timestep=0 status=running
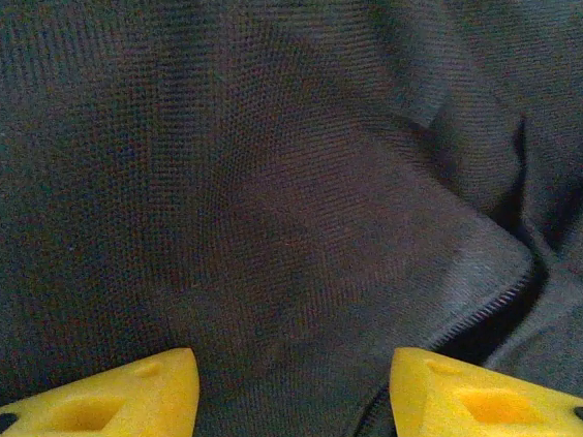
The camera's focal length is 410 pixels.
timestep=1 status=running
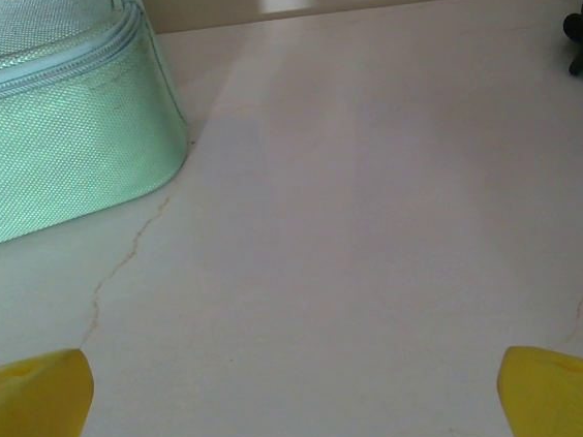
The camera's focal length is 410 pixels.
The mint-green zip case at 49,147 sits 0.162 meters from the gripper's fingertips.
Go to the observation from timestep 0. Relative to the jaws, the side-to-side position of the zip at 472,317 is 0.054 meters right.
